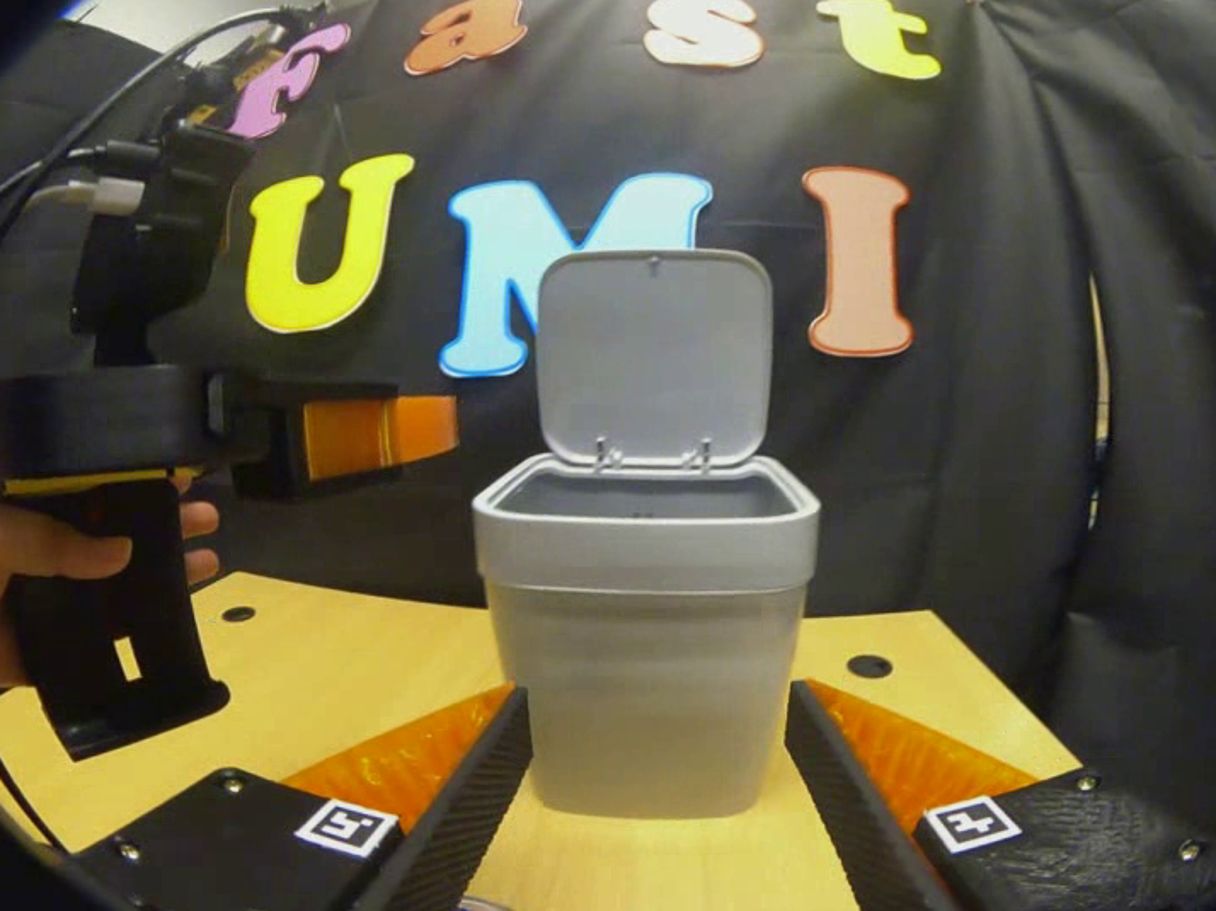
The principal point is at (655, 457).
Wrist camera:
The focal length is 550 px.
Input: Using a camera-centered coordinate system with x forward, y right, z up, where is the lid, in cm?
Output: (43.1, -0.4, 9.8)
